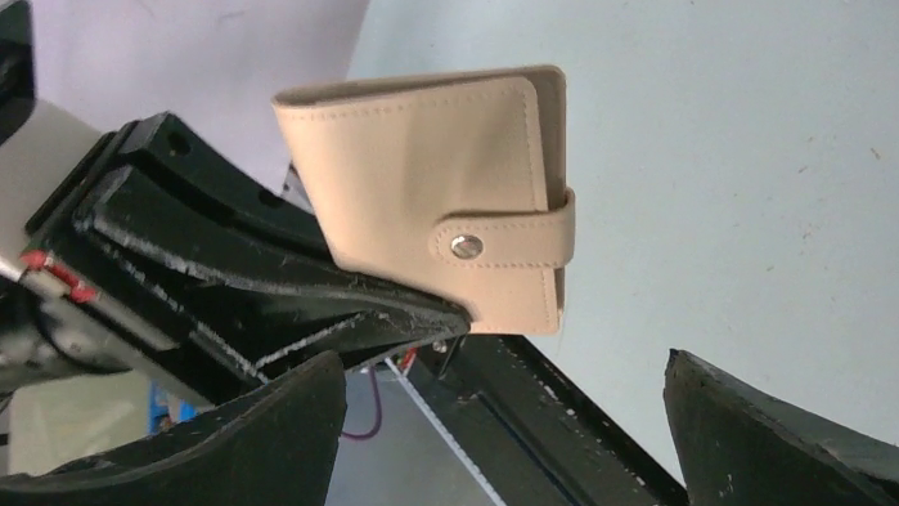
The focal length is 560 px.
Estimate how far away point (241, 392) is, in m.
0.207
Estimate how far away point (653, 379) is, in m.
0.405
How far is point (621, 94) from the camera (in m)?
0.416
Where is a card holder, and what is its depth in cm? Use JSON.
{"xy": [427, 153], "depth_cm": 15.9}
